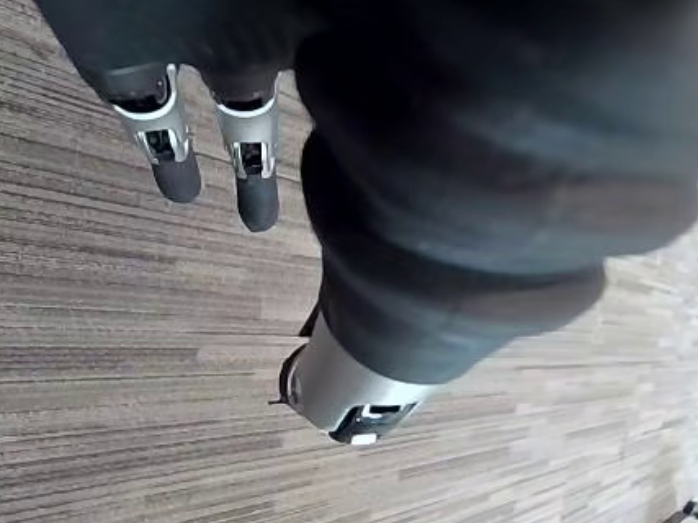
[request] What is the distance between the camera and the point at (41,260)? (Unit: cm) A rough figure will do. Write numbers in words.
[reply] forty-nine centimetres
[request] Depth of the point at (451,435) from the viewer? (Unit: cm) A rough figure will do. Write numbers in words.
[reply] one hundred one centimetres
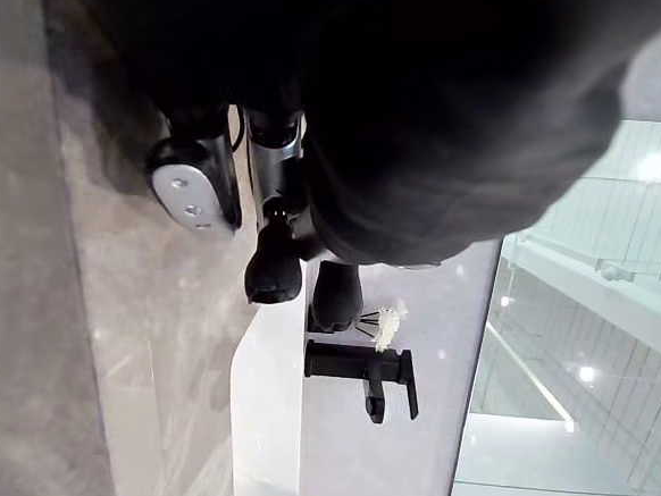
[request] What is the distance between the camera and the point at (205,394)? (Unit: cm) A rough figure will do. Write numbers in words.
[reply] eleven centimetres
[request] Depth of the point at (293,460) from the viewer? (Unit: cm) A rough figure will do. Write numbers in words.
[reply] fifty-three centimetres
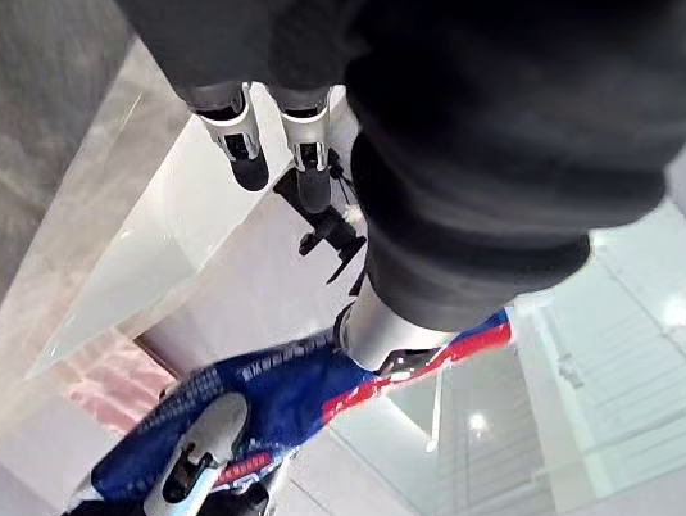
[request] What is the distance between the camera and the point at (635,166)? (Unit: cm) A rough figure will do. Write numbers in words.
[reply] six centimetres
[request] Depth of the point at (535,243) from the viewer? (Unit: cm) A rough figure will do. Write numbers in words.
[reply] seven centimetres
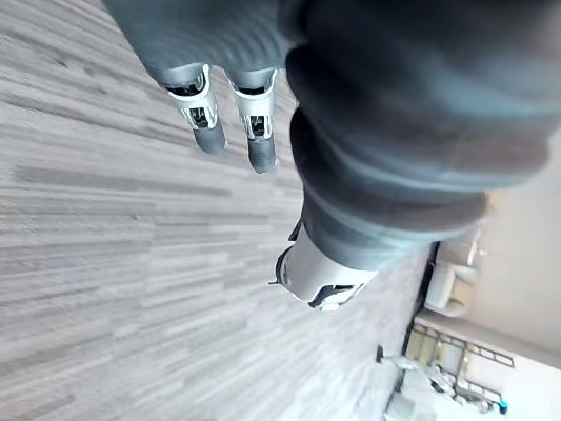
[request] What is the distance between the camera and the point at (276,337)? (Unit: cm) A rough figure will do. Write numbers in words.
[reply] one hundred twenty-four centimetres
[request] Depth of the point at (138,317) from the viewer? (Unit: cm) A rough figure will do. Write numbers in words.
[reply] seventy centimetres
